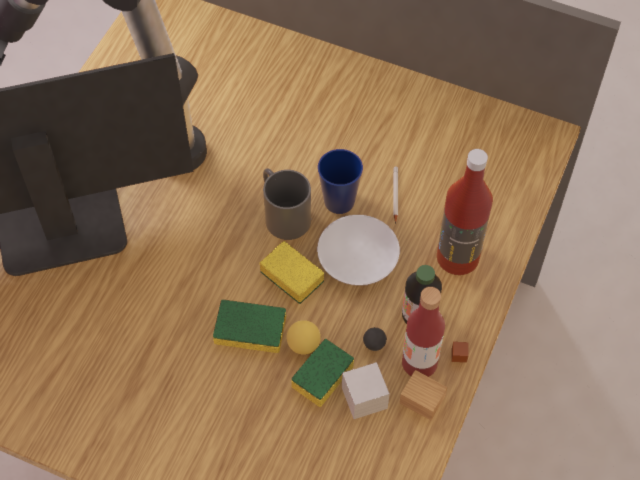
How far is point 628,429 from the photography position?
2.538 meters

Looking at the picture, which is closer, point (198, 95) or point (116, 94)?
point (116, 94)

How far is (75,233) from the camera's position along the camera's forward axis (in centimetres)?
206.3

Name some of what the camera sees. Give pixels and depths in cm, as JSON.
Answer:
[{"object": "ball", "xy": [303, 337], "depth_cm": 190.9}, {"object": "bowl", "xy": [358, 249], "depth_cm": 205.6}]

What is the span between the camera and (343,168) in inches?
81.84

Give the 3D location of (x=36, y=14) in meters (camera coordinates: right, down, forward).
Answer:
(-0.480, -0.382, 1.965)

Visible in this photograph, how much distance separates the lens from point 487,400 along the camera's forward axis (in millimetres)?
2574

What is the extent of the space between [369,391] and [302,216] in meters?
0.347

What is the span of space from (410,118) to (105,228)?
61.1cm

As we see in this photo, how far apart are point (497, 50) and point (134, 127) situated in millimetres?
689

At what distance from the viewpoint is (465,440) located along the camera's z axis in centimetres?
252.4

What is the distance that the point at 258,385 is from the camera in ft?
6.306

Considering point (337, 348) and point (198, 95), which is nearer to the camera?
point (337, 348)

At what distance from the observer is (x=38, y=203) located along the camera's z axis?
1.961 m

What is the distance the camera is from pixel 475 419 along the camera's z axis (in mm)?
2550

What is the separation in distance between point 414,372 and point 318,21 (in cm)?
76.4

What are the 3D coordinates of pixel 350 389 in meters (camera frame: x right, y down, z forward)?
(0.049, 0.239, 1.854)

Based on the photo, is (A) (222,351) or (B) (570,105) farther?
(B) (570,105)
